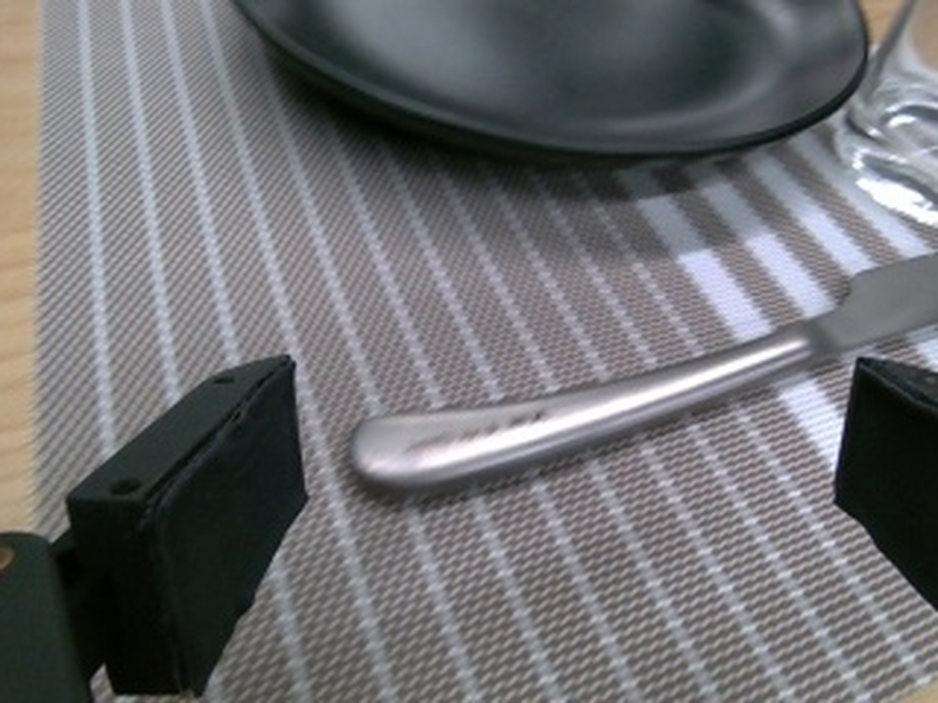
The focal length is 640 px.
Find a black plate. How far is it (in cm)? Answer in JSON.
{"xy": [546, 80], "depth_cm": 20.6}
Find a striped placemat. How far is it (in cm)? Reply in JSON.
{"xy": [658, 575], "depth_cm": 12.0}
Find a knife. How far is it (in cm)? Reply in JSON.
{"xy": [423, 452], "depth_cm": 12.5}
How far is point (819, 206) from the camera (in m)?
0.194
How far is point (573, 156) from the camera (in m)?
0.154
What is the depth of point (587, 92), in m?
0.204
